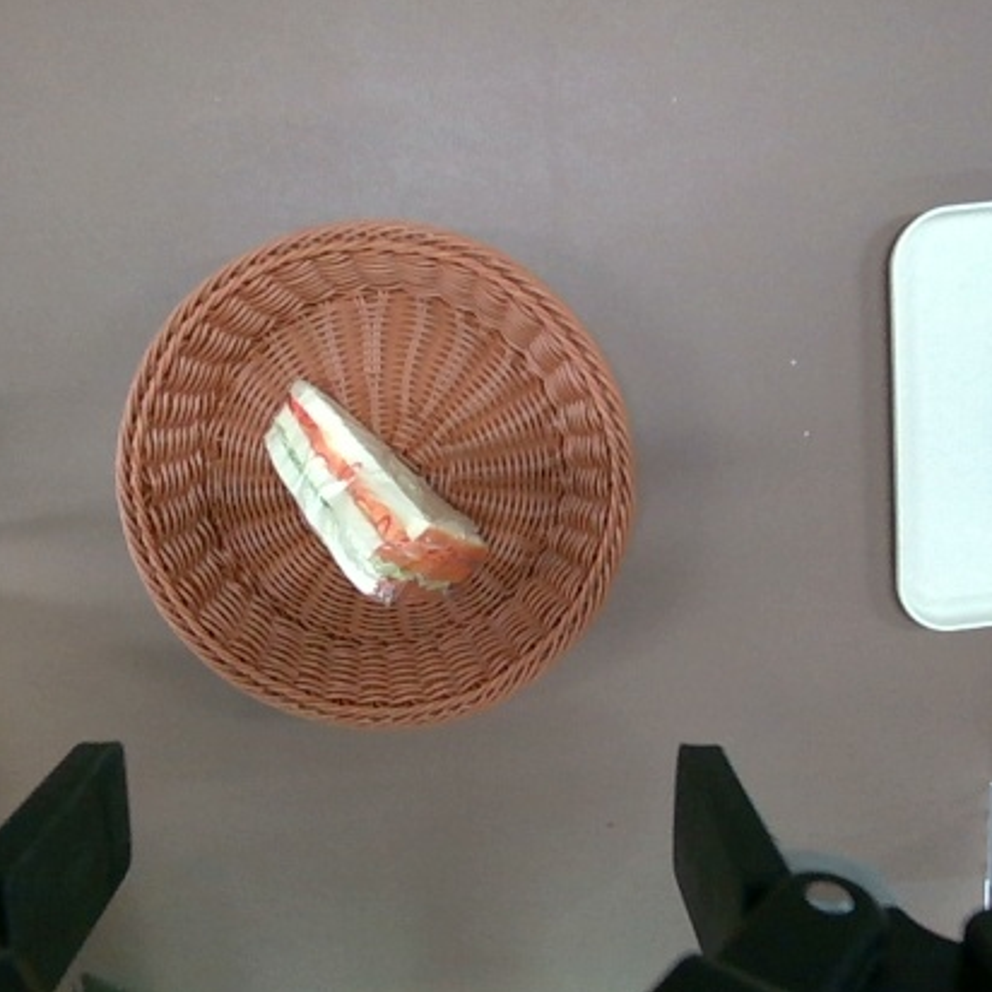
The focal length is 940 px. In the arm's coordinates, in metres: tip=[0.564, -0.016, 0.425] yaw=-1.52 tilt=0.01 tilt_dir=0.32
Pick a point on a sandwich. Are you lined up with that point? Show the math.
Sandwich: at (364, 489)
Going straight down, the gripper lands at: (457, 443)
Gap right in the picture ≈ -0.046 m
Gap up in the picture ≈ -0.012 m
Picture right, in the arm's axes = (cos(yaw), sin(yaw)) = (cos(-1.52), sin(-1.52)) = (0.051, -0.999)
Picture up, in the arm's axes = (-sin(yaw), cos(yaw)) = (0.999, 0.051)
Move = gap right · picture right + gap up · picture up = -0.046 · (0.051, -0.999) + (-0.012) · (0.999, 0.051) = (-0.014, 0.045) m
Goal = tip + move = (0.564, -0.016) + (-0.014, 0.045) = (0.550, 0.029) m
Distance to move = √((-0.014)² + 0.045²) = 0.047 m
Lined up (within 0.02 m)? 0.047 ≥ 0.02, so no
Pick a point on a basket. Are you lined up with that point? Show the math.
Basket: at (521, 352)
Going straight down, the gripper lands at: (457, 443)
Gap right in the picture ≈ 0.039 m
Gap up in the picture ≈ 0.054 m
Picture right, in the arm's axes = (cos(yaw), sin(yaw)) = (cos(-1.52), sin(-1.52)) = (0.051, -0.999)
Picture up, in the arm's axes = (-sin(yaw), cos(yaw)) = (0.999, 0.051)
Move = gap right · picture right + gap up · picture up = 0.039 · (0.051, -0.999) + 0.054 · (0.999, 0.051) = (0.056, -0.036) m
Goal = tip + move = (0.564, -0.016) + (0.056, -0.036) = (0.620, -0.052) m
Distance to move = √(0.056² + (-0.036)²) = 0.067 m
Lined up (within 0.02 m)? 0.067 ≥ 0.02, so no
